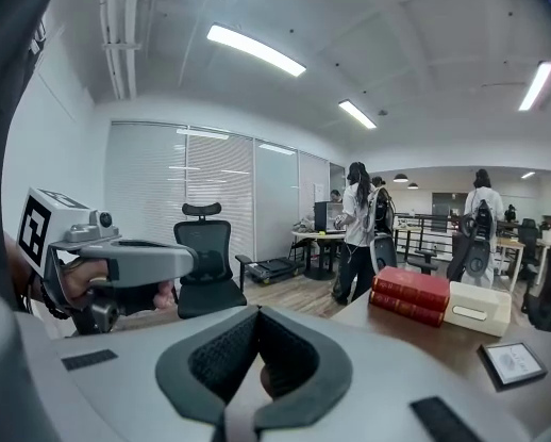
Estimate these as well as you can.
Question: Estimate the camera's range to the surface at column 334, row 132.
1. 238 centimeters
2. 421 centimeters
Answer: 2

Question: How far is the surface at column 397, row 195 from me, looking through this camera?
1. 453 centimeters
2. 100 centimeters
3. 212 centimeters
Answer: 1

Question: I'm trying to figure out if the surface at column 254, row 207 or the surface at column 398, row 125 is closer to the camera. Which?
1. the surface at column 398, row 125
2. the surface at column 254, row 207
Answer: 2

